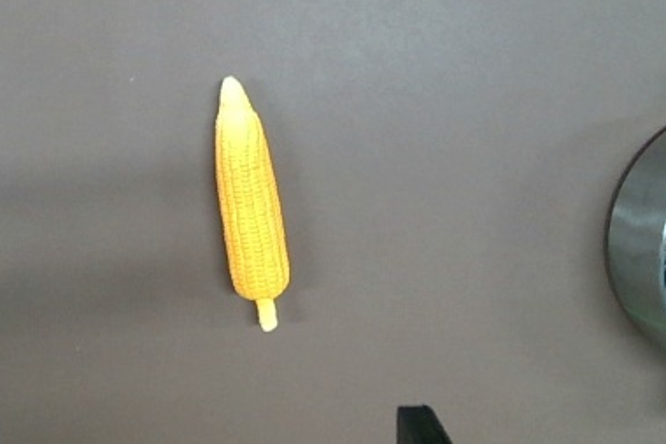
The corn at (246, 188), left or right of the fingertips, and how much? (in mm) Roughly is fine. -> 16 millimetres right
What's the range from the camera to the corn at (246, 188)? (in mm) Roughly is fine. -> 542 millimetres
